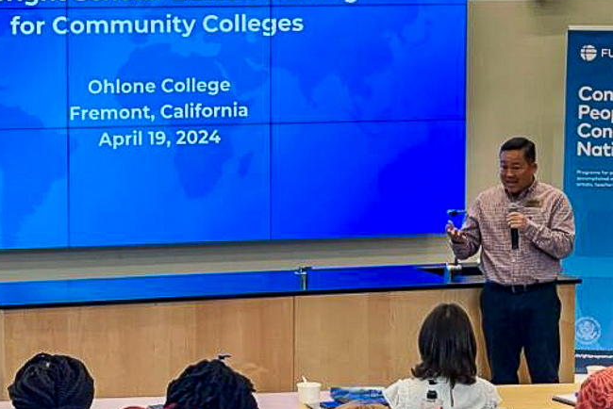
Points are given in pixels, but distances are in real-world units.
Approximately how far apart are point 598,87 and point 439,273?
2251mm

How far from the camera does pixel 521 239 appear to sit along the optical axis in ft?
26.3

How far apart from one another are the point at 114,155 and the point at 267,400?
334 cm

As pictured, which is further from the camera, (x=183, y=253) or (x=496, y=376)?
(x=183, y=253)

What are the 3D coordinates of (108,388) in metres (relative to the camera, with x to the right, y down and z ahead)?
(-1.01, 0.94, 7.78)

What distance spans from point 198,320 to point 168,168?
1957 millimetres

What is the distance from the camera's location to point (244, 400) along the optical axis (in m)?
4.72

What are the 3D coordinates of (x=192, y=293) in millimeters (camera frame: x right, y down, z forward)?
(-596, 468, 7993)

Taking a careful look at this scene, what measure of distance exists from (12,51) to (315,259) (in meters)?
2.39

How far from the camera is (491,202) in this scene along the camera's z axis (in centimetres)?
815

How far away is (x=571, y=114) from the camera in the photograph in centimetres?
1016

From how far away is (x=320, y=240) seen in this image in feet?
33.0

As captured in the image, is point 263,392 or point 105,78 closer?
point 263,392

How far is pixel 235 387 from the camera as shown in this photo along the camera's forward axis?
469 cm

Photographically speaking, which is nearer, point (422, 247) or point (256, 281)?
point (256, 281)

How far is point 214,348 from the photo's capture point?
7.93 m

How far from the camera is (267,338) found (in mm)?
7992

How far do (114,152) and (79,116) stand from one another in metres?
0.31

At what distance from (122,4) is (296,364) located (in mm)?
2768

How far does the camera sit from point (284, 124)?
32.2ft

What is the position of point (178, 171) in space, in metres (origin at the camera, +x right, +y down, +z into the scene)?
(-0.81, -0.21, 9.67)
